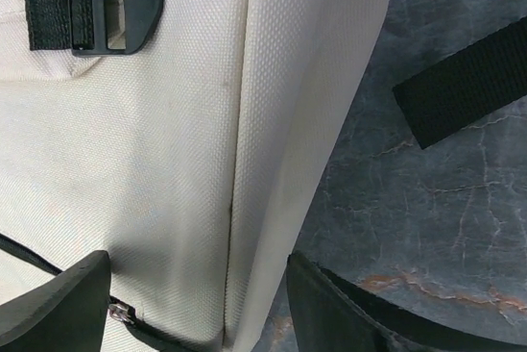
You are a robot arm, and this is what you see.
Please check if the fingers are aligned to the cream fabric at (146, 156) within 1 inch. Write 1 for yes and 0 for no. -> 0
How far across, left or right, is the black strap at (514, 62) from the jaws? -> The TCP must translate sideways to align with the black strap at (514, 62), by 4.2 inches to the right.
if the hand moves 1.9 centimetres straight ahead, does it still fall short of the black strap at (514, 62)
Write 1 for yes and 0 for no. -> 1
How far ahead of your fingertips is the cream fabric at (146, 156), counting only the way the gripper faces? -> Moving straight along its axis, the tool tip reaches the level of the cream fabric at (146, 156) after 0.6 inches.
